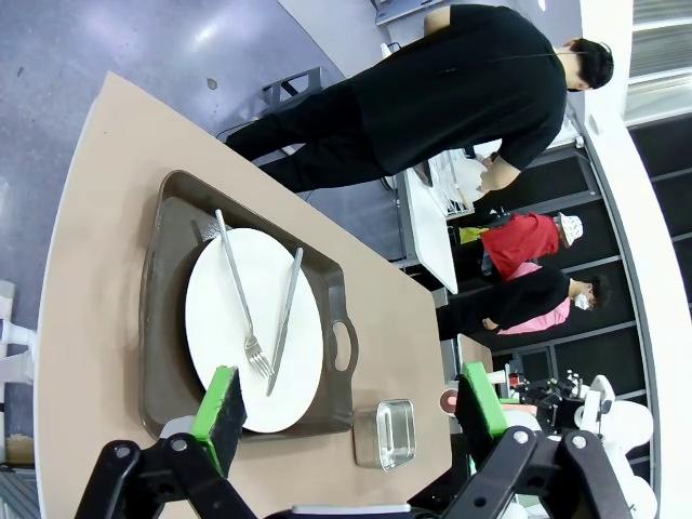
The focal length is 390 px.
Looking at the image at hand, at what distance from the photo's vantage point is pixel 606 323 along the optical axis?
121.55 inches

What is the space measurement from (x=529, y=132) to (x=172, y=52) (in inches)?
62.99

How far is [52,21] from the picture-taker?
0.962 m

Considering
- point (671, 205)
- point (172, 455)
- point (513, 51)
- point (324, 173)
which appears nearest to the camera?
point (172, 455)

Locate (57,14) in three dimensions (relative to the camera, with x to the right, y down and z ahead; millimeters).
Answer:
(-1114, -971, 981)

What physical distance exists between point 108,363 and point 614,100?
433.5cm

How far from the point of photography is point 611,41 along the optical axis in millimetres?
2375

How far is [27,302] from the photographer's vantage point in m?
0.856

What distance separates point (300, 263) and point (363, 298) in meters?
0.271

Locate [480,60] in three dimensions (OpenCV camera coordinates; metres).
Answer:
(0.382, -0.582, 0.962)

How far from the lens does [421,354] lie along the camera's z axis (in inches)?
41.75

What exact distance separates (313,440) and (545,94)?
3.500 feet

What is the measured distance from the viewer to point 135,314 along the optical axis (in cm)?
34.3

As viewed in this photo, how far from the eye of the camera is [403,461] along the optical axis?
26.91 inches

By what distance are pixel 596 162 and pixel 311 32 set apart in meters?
3.048

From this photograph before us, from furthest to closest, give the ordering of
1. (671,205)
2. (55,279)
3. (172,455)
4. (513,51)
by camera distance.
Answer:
(671,205) > (513,51) > (55,279) > (172,455)

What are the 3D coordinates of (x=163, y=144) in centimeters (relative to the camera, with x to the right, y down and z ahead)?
(-21.8, -14.5, 42.0)

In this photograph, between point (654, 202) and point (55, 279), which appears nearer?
point (55, 279)

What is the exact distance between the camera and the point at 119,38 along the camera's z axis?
4.170 feet

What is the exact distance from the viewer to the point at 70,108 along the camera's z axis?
1061 millimetres

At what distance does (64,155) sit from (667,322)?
13.781ft

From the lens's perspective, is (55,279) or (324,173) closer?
(55,279)

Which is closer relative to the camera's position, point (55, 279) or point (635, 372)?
point (55, 279)
